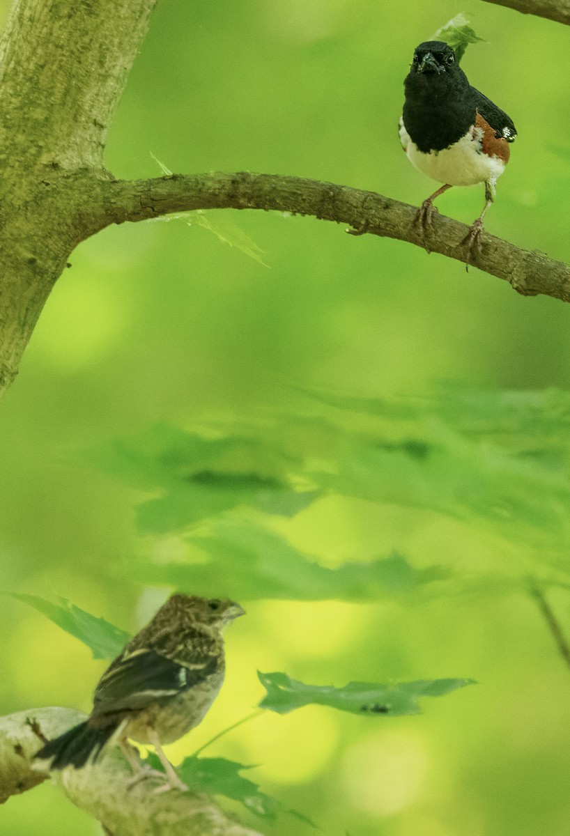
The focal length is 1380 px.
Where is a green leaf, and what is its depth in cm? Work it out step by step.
Position in the image: (281, 568)
Edge pixels: (131, 566), (447, 578)
Size in the image = √((447 − 131)² + (578 − 566)²) = 316 px
True size ≈ 15.4 cm
Depth = focal length × true size ÷ size in the image = 1380 × 15.4 ÷ 316 = 67.3 cm
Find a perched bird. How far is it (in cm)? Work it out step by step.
Position in the image: (451, 129)
Edge pixels: (428, 41), (480, 248)
Size in the image = √((480 − 428)² + (248 − 41)²) = 213 px
True size ≈ 14.2 cm
Depth = focal length × true size ÷ size in the image = 1380 × 14.2 ÷ 213 = 92.0 cm
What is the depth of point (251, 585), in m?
0.654
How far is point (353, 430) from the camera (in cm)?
77.0
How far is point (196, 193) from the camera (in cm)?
84.1
